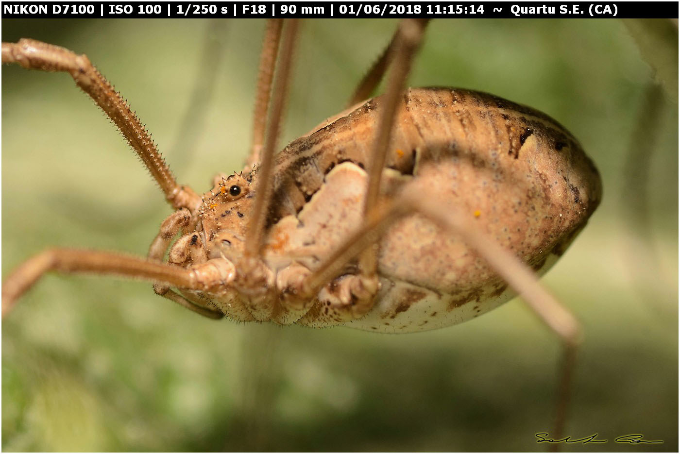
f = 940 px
Input: How far away from the viewer does the harvestman body at (357, 204) sit? Use centimetres.
Output: 1.7 cm
